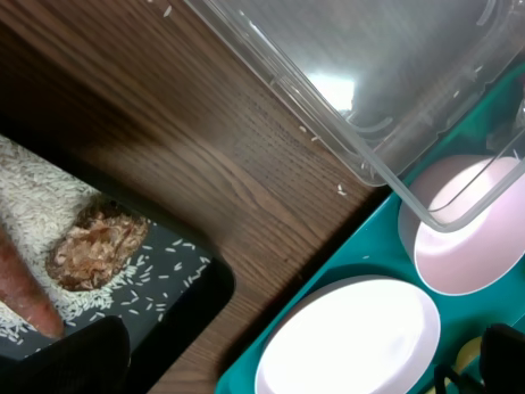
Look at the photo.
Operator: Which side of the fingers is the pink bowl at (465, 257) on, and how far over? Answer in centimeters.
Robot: 14.5 cm right.
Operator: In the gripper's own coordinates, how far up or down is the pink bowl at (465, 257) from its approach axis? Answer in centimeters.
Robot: 11.6 cm down.
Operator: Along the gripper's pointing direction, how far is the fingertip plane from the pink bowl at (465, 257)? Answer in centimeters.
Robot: 20.8 cm.
